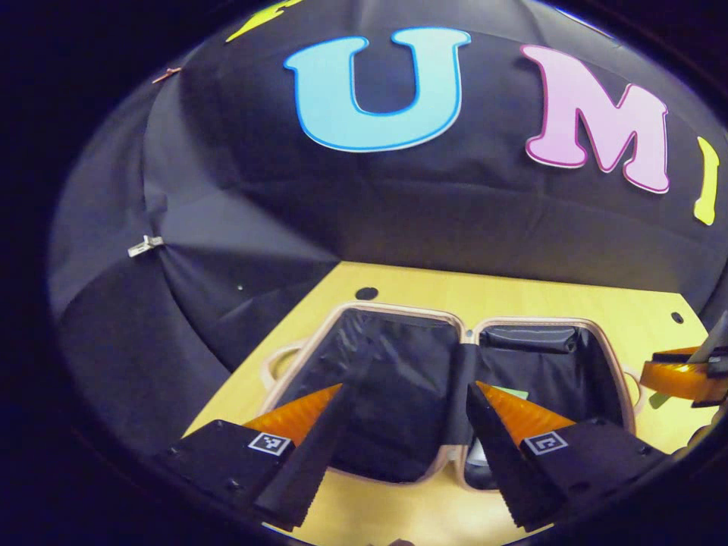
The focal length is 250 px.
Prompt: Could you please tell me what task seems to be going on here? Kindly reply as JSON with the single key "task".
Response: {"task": "packing or unpacking an open suitcase with grippers"}

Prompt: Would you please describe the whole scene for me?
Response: An open suitcase with a dark lining lies on a light wooden table, with black and orange gripper fingers reaching towards it. Behind the table hangs a dark cloth decorated with large colourful letters, including a blue U and a pink M. Part of another orange and black gripper can be seen at the right edge.

Prompt: distance camera the point at x=267, y=290
Measure in millimetres. A rough figure will do.
Response: approximately 671 mm

Prompt: Which of the suitcase at x=447, y=393 and the yellow wooden table at x=531, y=303 is at the front, depth-wise?
Response: the suitcase

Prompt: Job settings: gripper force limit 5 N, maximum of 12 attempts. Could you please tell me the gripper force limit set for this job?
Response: 5 N

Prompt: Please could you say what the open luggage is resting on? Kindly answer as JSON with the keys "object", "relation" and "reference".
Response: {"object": "open suitcase", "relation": "on", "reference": "wooden table"}

